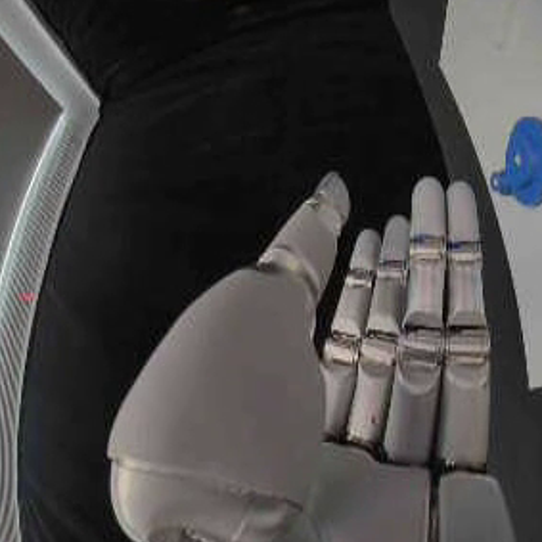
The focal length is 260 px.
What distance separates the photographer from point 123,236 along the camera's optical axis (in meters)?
1.001

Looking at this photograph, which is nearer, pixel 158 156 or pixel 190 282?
pixel 190 282

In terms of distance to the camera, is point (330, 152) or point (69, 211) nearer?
point (330, 152)

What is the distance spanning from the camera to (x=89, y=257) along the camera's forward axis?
1.062 metres

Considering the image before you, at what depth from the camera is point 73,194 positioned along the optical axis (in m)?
1.306

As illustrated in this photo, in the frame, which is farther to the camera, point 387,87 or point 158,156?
point 158,156

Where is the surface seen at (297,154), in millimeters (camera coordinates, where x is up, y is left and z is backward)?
(308, -84, -817)

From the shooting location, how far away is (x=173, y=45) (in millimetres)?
1248

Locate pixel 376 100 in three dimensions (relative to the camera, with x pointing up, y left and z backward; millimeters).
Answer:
(476, -353, -776)

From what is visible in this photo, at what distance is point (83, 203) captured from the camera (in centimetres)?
122.2

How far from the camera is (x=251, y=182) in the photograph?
2.769 feet

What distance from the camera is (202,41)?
1.214m

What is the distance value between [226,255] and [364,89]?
2.204 ft

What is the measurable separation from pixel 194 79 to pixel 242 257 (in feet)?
2.951

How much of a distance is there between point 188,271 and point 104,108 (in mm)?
1478

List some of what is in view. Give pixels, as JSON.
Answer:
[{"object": "gear", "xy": [527, 161]}]

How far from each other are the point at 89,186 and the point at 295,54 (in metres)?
1.212

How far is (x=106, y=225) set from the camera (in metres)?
1.074
